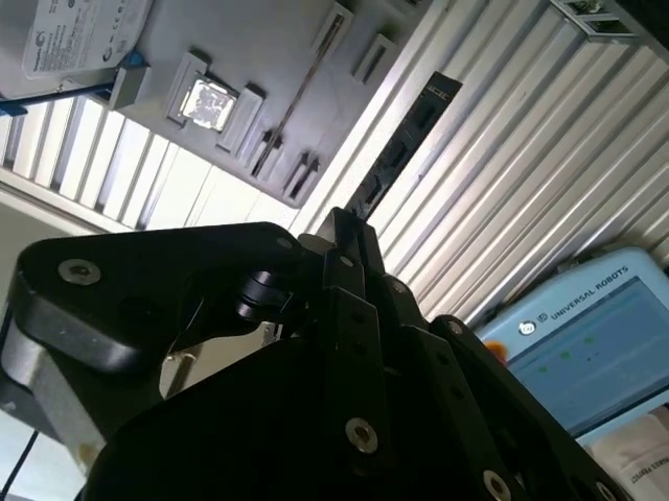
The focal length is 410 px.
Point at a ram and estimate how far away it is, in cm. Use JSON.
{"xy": [402, 136], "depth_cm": 14.6}
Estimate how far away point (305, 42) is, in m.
0.31
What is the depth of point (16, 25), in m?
0.19
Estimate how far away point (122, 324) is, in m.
0.07
